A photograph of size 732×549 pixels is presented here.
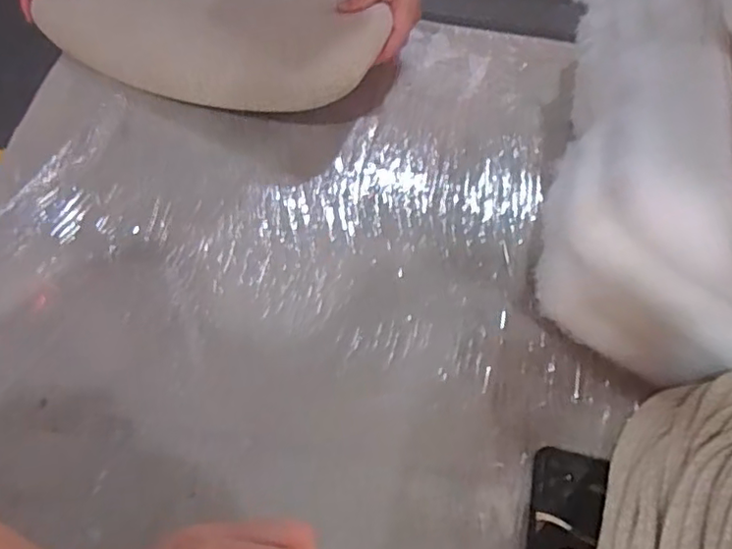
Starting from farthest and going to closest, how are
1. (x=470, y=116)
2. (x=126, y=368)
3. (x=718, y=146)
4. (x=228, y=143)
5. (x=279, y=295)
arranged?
1. (x=470, y=116)
2. (x=228, y=143)
3. (x=279, y=295)
4. (x=126, y=368)
5. (x=718, y=146)

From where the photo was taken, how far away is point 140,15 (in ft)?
2.401

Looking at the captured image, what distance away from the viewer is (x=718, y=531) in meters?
0.394

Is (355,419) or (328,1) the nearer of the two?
(355,419)

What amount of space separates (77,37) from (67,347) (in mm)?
409

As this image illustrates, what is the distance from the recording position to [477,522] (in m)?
0.538

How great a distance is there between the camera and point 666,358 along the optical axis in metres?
0.577

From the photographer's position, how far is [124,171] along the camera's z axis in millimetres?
672

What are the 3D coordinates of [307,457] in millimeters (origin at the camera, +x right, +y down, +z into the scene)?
(-54, 160, 546)

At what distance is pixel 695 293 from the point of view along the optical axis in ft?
1.679

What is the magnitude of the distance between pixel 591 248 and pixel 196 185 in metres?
0.410

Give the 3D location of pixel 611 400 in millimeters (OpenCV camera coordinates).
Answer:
(227, 117, 608)

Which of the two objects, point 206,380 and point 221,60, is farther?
point 221,60

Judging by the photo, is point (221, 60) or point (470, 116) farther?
point (470, 116)

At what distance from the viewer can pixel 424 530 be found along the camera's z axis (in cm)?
53.1

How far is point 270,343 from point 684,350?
1.197 ft

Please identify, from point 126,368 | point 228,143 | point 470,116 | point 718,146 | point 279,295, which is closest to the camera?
point 718,146

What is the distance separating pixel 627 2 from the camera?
2.099ft

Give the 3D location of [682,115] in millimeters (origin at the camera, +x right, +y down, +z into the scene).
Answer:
(245, -125, 504)

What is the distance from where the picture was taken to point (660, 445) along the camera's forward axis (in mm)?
520

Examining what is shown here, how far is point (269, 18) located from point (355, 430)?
0.478 metres

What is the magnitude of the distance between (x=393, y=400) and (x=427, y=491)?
8.4cm

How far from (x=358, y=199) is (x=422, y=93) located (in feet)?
0.648
